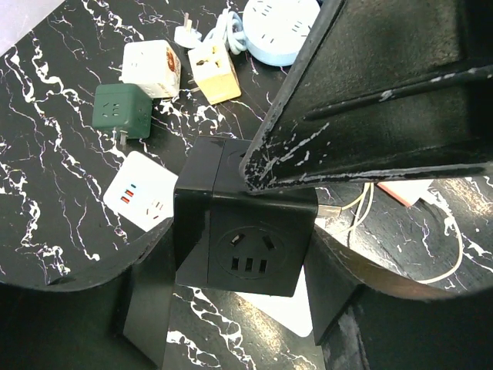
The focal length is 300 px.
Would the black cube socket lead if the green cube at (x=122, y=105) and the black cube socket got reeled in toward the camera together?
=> yes
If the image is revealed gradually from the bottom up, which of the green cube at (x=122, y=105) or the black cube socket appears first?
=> the black cube socket
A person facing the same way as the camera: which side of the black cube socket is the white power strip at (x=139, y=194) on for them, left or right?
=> left
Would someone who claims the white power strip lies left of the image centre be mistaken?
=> no
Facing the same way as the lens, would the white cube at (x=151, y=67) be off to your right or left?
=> left
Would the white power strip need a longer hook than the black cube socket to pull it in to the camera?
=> yes
